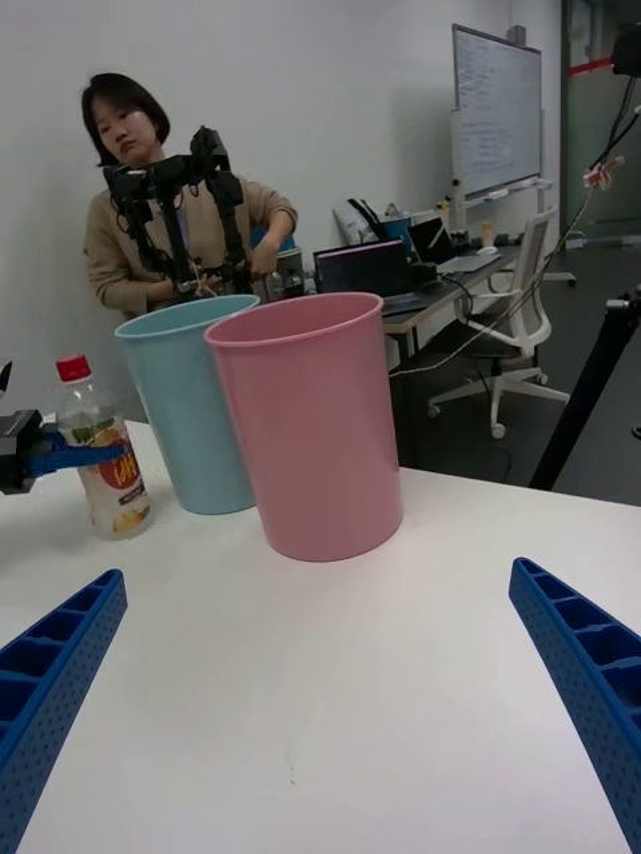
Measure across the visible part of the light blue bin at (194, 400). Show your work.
True size ≈ 24.7 cm
Opposite edges: (188, 303), (188, 510)
Size in the image = 510 − 303 = 207 px
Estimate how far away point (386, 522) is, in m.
0.50
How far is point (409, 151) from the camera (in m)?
3.01
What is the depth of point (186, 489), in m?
0.61
